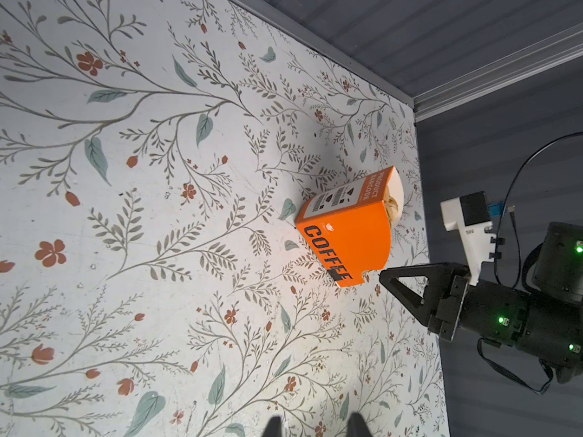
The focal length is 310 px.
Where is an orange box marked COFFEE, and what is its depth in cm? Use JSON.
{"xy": [351, 237], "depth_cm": 34.2}
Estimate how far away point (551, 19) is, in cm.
48.9
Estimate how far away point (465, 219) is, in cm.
33.4
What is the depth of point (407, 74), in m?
0.602
